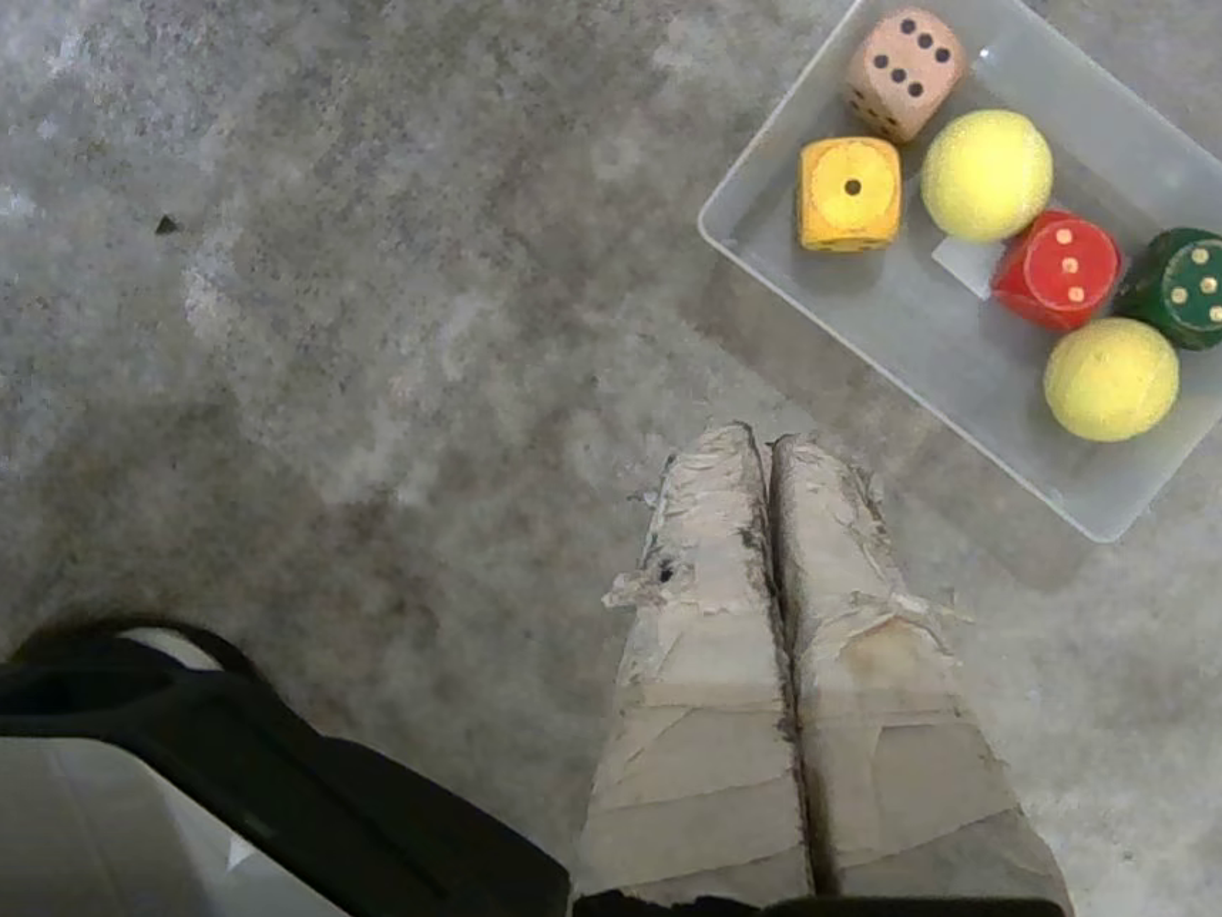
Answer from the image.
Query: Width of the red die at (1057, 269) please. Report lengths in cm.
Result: Looks like 5.7 cm.
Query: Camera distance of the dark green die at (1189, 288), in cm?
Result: The dark green die at (1189, 288) sits about 46.3 cm away.
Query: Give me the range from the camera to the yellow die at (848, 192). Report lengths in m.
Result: The camera is 0.467 m from the yellow die at (848, 192).
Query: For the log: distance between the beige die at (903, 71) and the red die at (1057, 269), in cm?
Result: They're about 12.6 cm apart.
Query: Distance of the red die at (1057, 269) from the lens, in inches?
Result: Its depth is about 18.3 in.
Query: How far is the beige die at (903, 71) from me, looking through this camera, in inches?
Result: Roughly 18.1 in.
